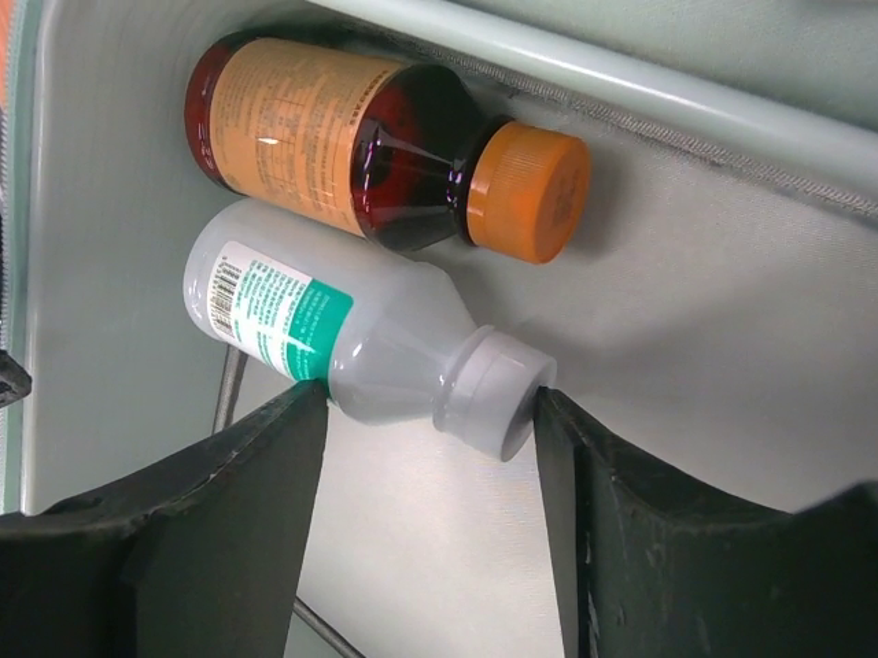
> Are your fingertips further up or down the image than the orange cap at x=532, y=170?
down
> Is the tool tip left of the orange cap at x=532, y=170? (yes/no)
yes
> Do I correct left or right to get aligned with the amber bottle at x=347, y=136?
left
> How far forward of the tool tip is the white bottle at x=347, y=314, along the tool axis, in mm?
about 8 mm
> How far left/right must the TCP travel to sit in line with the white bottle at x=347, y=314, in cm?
1.8 cm to the left
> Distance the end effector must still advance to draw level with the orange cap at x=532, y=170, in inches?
about 0.6 in
